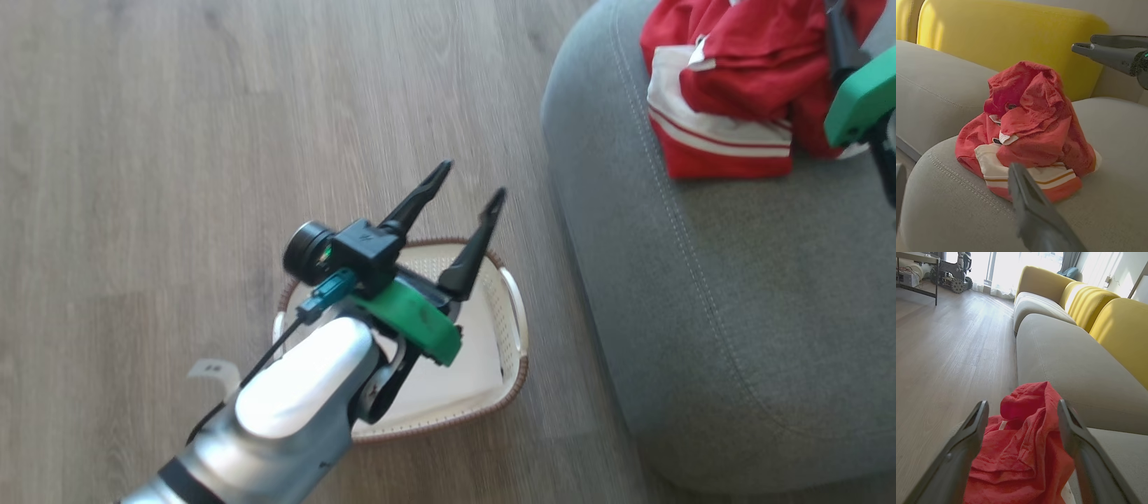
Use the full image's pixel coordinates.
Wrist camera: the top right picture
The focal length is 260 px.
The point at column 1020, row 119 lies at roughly 16.7 inches from the camera.
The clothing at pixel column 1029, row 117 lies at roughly 16.7 inches from the camera.
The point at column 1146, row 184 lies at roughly 20.4 inches from the camera.
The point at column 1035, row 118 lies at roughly 16.6 inches from the camera.
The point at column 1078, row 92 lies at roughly 50.8 inches from the camera.
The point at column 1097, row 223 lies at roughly 15.6 inches from the camera.
